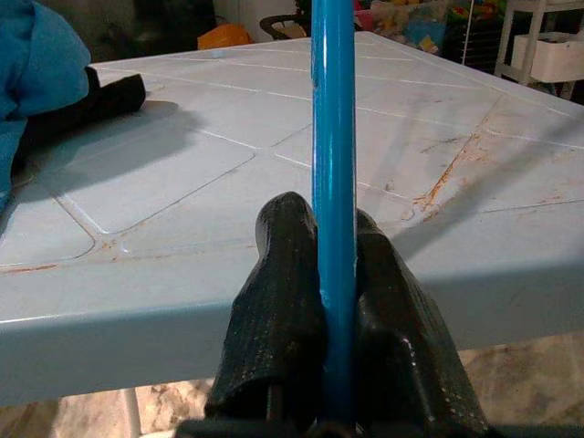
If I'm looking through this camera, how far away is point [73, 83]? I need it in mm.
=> about 315mm
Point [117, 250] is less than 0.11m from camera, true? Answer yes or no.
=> no
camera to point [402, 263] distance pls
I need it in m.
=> about 0.073m
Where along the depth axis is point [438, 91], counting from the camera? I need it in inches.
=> about 15.1in
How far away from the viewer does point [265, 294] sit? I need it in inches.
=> about 2.5in
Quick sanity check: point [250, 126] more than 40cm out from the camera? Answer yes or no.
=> no
